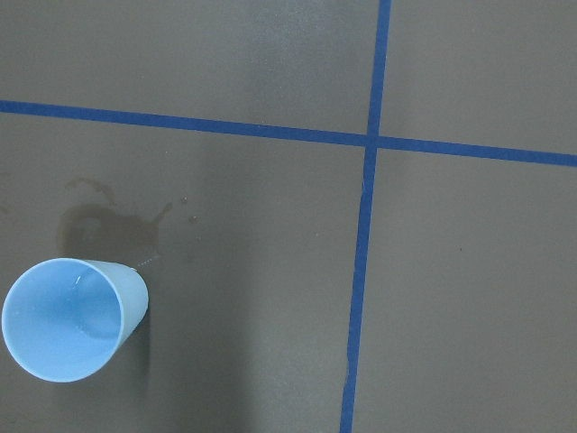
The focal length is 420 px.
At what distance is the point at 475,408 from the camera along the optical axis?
1.138 ft

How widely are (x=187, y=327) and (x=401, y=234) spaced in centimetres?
19.4

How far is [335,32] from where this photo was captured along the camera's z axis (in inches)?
13.70

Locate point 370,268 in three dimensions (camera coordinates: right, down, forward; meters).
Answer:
(0.068, 0.045, 0.347)

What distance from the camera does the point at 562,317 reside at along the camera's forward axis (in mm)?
349

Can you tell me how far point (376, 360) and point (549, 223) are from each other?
0.611 ft

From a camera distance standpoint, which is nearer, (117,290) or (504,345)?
(117,290)

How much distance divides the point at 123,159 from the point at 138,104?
0.05 m

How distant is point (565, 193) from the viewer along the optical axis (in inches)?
13.80

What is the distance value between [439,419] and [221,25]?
0.38 meters

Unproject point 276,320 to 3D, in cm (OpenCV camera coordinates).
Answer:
(-1.0, 8.8, 34.4)

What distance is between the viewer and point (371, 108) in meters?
0.35

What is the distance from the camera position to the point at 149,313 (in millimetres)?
342

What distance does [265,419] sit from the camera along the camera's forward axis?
34.3 centimetres

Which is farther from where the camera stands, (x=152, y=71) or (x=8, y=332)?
(x=152, y=71)

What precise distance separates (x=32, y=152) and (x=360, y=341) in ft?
1.02

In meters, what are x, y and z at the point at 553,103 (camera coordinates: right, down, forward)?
(0.224, -0.095, 0.351)

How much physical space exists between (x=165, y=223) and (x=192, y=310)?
0.08 meters

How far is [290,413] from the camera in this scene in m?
0.34

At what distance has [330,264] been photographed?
34.6cm

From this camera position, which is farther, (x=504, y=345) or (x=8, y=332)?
(x=504, y=345)
